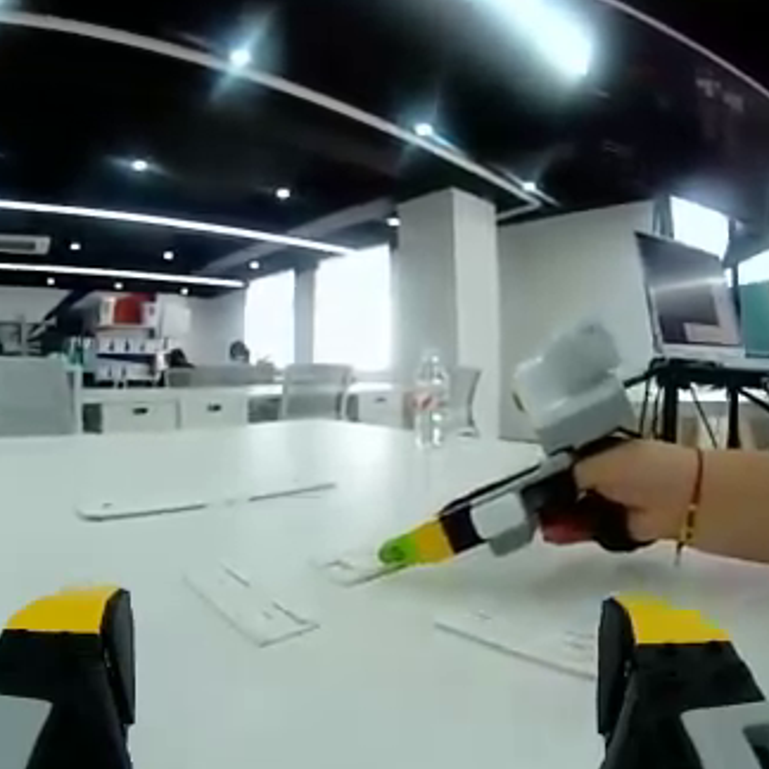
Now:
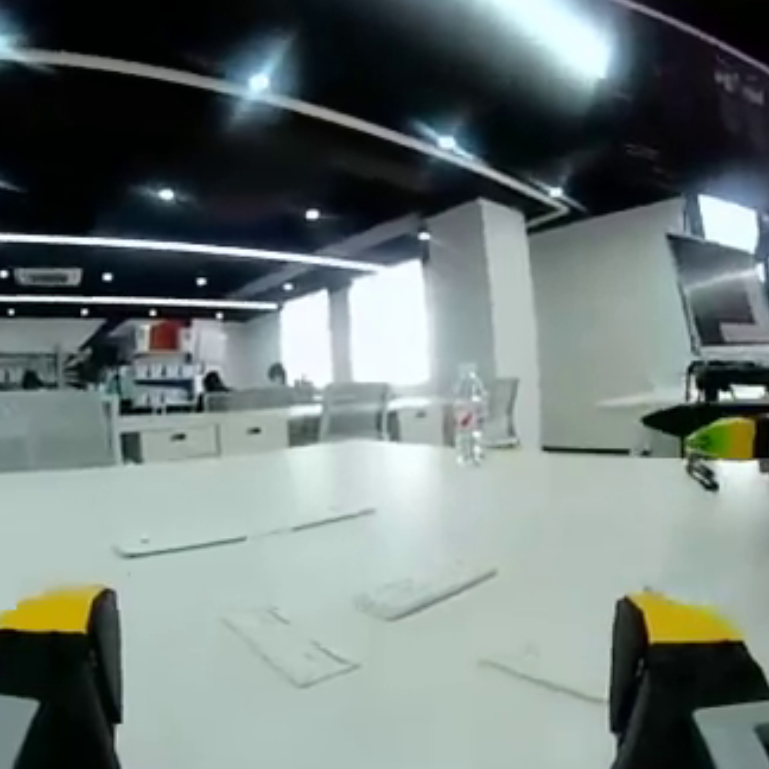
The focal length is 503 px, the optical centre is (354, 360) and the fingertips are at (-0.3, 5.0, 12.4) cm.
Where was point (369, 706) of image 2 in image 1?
[332, 667]
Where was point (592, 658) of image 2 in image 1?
[546, 623]
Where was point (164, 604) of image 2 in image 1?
[126, 563]
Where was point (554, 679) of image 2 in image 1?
[510, 644]
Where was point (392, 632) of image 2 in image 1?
[352, 596]
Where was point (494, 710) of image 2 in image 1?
[453, 672]
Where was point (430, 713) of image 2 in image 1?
[390, 673]
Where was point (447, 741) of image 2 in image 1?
[406, 700]
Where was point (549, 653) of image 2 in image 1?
[504, 618]
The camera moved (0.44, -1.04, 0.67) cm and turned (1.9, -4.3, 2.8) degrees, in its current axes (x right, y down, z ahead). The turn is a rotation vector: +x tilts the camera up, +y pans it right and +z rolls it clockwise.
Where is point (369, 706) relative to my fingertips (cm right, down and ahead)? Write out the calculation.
Same point in image 1: (332, 667)
Lens distortion: too large to triangulate
Depth by eye: about 19.7 cm
Right of the camera: about 0.7 cm
Down from the camera: about 16.3 cm
From the fingertips = (right, down, depth) - fingertips = (0.7, 16.3, 19.7) - (-0.3, 5.0, 12.4) = (1.0, 11.3, 7.3) cm
Would closing now pinch that exact spot? no
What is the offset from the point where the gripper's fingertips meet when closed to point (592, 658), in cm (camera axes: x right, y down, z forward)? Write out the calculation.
Same point in image 1: (546, 623)
Lens distortion: too large to triangulate
Depth by eye: about 21.0 cm
Right of the camera: about 12.6 cm
Down from the camera: about 15.8 cm
From the fingertips = (right, down, depth) - fingertips = (12.6, 15.8, 21.0) - (-0.3, 5.0, 12.4) = (12.9, 10.8, 8.6) cm
Would closing now pinch that exact spot? no
